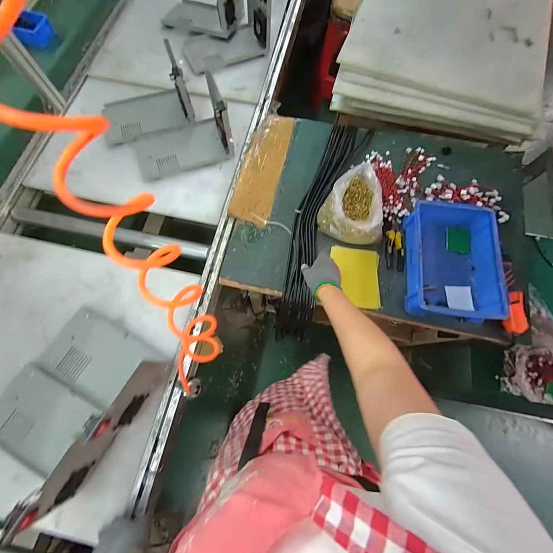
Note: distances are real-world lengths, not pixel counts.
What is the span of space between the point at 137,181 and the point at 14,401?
628mm

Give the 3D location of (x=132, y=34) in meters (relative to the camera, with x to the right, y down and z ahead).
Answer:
(-0.537, -0.904, 1.028)

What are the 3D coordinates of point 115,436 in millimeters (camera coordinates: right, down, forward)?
(-360, 357, 614)

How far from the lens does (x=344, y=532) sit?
0.177 meters

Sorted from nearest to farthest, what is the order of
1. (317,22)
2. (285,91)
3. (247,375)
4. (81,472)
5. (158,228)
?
(81,472) < (158,228) < (247,375) < (317,22) < (285,91)

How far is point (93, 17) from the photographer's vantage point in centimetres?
106.0

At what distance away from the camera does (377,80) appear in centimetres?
81.7

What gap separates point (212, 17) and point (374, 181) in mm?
856

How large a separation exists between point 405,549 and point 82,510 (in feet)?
2.341

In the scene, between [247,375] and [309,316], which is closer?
[309,316]

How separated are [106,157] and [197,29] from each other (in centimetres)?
57.8

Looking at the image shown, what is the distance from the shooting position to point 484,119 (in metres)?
0.820

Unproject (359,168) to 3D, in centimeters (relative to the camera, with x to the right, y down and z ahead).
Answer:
(20.5, -26.6, 67.8)

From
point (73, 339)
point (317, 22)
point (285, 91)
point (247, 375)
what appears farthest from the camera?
point (285, 91)

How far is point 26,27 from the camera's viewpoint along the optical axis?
2.996ft

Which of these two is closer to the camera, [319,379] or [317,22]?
[319,379]

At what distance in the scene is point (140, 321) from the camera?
0.696 m

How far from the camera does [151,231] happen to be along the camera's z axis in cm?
101.9

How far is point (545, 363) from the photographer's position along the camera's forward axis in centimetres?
101.5

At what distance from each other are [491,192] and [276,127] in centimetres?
67.8

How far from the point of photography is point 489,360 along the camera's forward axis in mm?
1031

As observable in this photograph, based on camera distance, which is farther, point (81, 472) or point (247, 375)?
point (247, 375)

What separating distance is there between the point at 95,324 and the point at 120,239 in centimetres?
22.2
